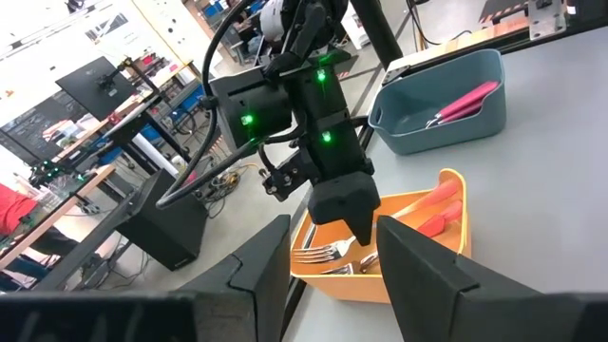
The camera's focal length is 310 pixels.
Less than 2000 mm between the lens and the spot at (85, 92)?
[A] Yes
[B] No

B

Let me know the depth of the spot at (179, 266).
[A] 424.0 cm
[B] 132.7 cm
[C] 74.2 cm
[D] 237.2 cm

D

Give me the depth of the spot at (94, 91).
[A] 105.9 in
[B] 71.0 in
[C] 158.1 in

A

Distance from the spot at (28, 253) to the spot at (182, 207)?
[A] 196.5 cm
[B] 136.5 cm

B

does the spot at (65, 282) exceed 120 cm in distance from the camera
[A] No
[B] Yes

B

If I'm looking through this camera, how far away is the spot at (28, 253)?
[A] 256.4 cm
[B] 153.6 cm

A

